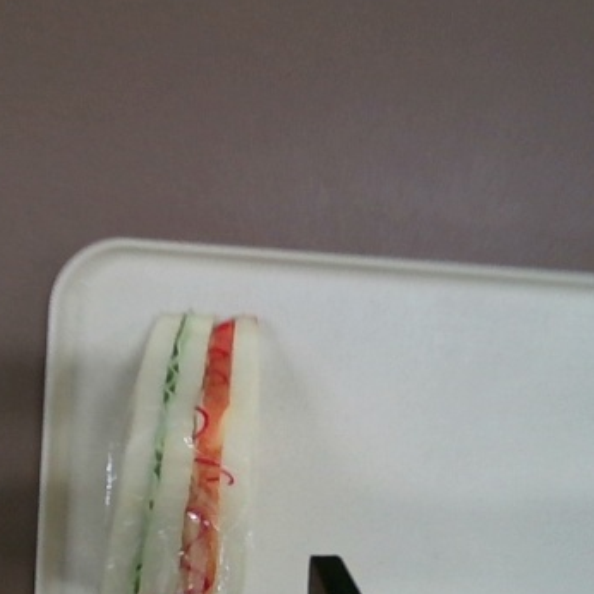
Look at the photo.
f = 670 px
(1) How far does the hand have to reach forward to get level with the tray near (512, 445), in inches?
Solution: 6.1 in
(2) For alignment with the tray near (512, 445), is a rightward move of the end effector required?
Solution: Yep
